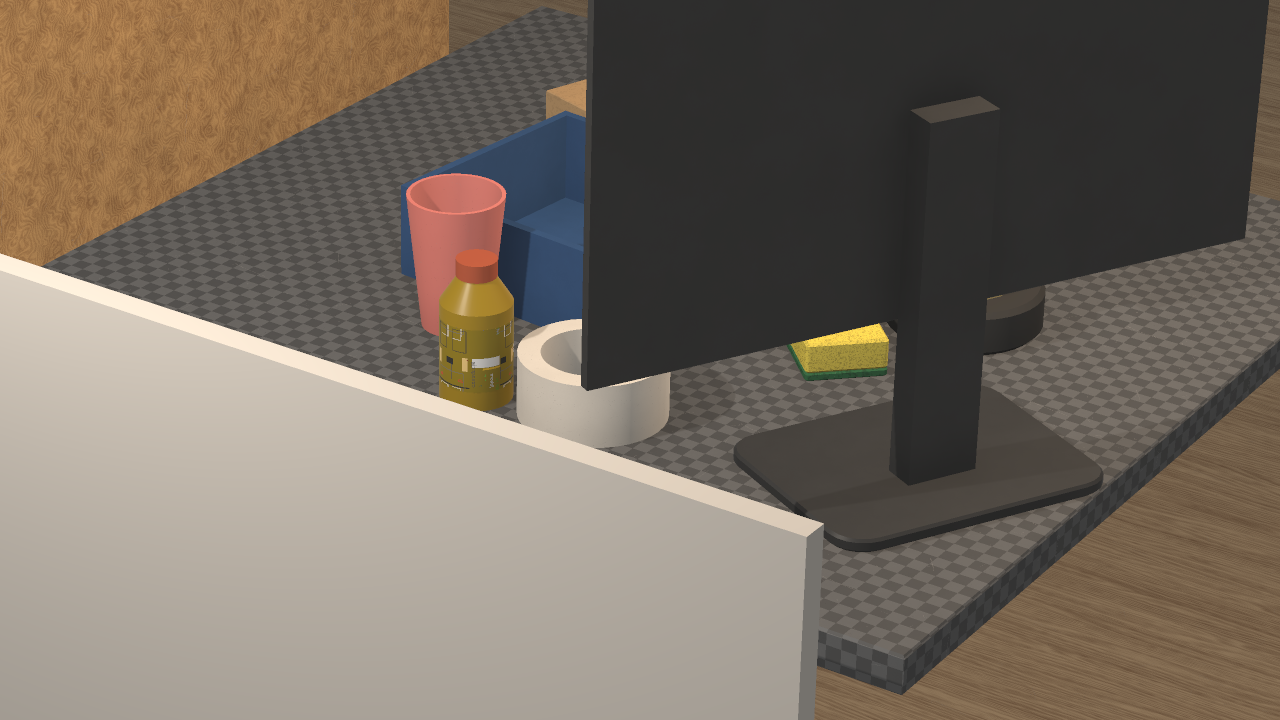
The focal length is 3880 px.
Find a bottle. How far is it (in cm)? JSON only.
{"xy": [476, 334], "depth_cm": 274.5}
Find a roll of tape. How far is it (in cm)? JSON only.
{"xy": [579, 409], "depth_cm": 271.4}
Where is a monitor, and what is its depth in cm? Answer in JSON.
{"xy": [897, 211], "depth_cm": 259.7}
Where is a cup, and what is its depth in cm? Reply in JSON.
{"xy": [450, 231], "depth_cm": 282.8}
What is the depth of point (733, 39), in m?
2.472
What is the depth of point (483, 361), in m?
2.755
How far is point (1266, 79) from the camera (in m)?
5.395
